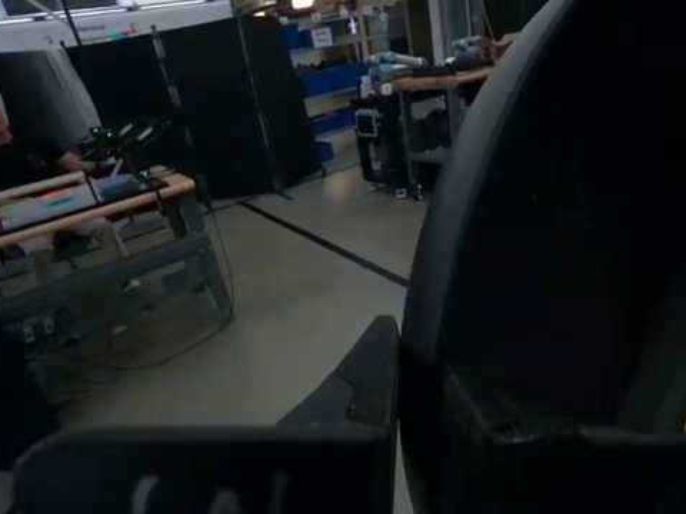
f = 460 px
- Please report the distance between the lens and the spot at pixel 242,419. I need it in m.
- Somewhere near 1.951 m.
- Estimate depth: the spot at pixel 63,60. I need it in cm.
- The spot at pixel 63,60 sits about 391.3 cm away.
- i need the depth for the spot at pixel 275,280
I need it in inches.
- Roughly 122.0 in.
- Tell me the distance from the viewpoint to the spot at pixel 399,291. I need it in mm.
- About 2671 mm.
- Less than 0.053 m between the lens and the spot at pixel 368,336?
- No.
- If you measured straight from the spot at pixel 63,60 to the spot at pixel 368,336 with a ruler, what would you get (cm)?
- About 474.2 cm, straight-line.
